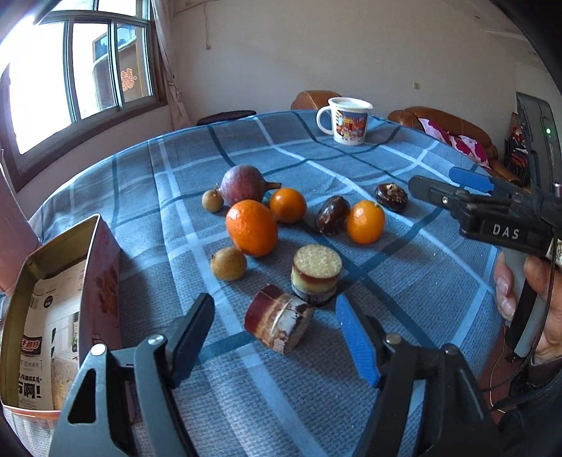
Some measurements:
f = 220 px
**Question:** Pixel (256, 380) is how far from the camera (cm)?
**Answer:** ~10.6 centimetres

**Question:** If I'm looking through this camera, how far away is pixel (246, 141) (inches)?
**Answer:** ~15.3 inches

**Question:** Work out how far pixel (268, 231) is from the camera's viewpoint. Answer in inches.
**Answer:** ~6.4 inches

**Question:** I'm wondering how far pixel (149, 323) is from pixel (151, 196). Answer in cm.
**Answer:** ~21.5 centimetres

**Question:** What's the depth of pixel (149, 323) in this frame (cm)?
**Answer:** ~13.5 centimetres

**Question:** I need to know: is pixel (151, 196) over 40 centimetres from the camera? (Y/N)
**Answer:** N

